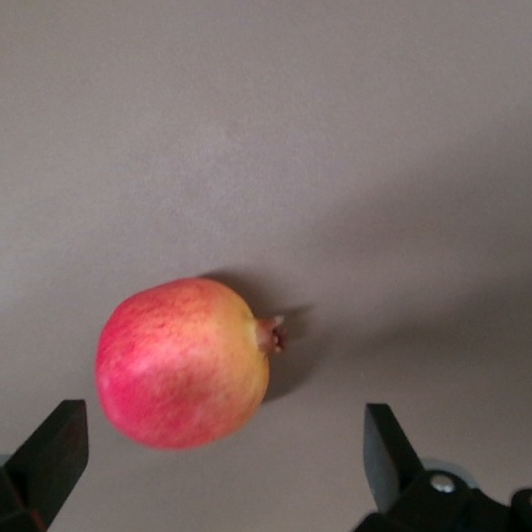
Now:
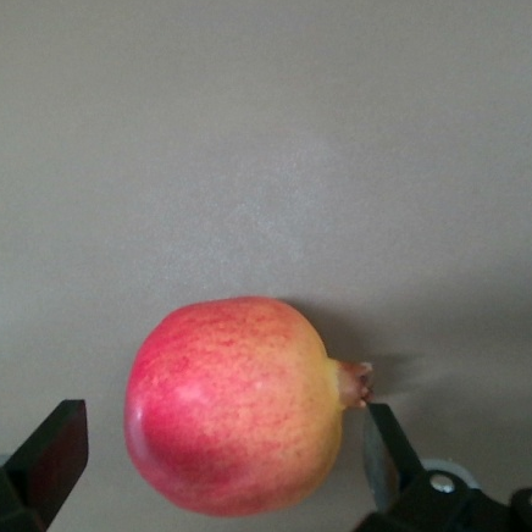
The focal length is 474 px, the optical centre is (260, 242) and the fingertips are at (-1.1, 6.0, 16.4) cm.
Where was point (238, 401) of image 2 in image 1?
[175, 367]
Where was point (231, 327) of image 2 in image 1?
[163, 312]
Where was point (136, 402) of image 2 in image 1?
[102, 379]
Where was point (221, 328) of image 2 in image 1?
[155, 314]
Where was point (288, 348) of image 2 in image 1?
[208, 320]
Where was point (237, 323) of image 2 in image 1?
[167, 308]
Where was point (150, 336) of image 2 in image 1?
[105, 326]
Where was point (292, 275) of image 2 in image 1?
[218, 251]
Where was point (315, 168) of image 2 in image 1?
[221, 159]
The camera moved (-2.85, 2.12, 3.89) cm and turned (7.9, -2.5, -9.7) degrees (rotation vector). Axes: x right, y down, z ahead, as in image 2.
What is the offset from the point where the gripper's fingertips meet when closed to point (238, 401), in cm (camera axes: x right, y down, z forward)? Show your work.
Match in image 1: (175, 367)
Lens distortion: small
Without the rotation = (175, 367) rotated by (-7.9, 2.5, 9.7) degrees = (167, 423)
Disparity in x = 167 − 238 = -71 px
Pixels from centre = 167 − 260 = -93 px
Depth = (focal length × move right − pixels from centre × move ahead) / disparity = (474 × (-2.85) − (-93) × 3.89) / (-71) = (-1350.9 − (-361.77)) / (-71) = -989.13 / (-71) = 13.9 cm
Right of the camera = (x − centre x) × depth / focal length = (238 − 260) × 13.9 / 474 = -0.6 cm
Down from the camera = (y − centre y) × depth / focal length = (401 − 242) × 13.9 / 474 = 4.7 cm
From the fingertips = (right, down, depth) − fingertips = (-0.6, 4.7, 13.9) − (-1.1, 6.0, 16.4) = (0.5, -1.3, -2.5) cm
Is that point where the fingertips would close? maybe
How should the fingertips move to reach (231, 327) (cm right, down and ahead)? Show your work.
Match in image 1: (163, 312)
Lens distortion: small
Without the rotation = (163, 312) rotated by (-7.9, 2.5, 9.7) degrees = (166, 363)
Disparity in x = 166 − 231 = -65 px
Pixels from centre = 166 − 260 = -94 px
Depth = (focal length × move right − pixels from centre × move ahead) / disparity = (474 × (-2.85) − (-94) × 3.89) / (-65) = (-1350.9 − (-365.66)) / (-65) = -985.24 / (-65) = 15.2 cm
Right of the camera = (x − centre x) × depth / focal length = (231 − 260) × 15.2 / 474 = -0.9 cm
Down from the camera = (y − centre y) × depth / focal length = (327 − 242) × 15.2 / 474 = 2.7 cm
From the fingertips = (right, down, depth) − fingertips = (-0.9, 2.7, 15.2) − (-1.1, 6.0, 16.4) = (0.2, -3.3, -1.2) cm
Is that point where the fingertips would close? no
